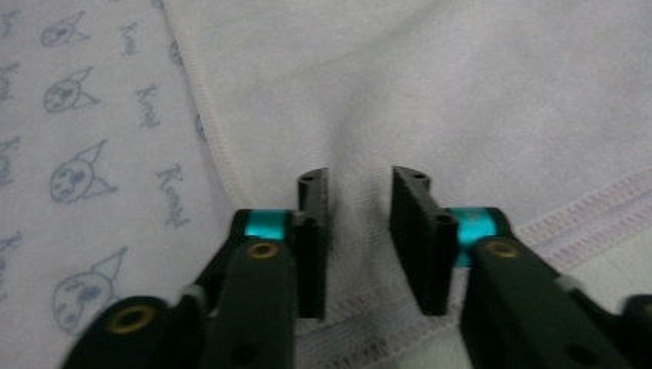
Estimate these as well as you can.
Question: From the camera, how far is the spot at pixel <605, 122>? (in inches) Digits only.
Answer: 5.7

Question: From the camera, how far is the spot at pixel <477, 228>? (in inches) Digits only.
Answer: 3.1

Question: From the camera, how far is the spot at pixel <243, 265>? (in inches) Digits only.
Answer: 2.5

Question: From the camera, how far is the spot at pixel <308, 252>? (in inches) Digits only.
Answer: 3.0

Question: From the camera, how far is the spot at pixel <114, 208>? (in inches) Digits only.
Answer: 5.7

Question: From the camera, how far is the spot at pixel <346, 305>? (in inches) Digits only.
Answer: 4.0

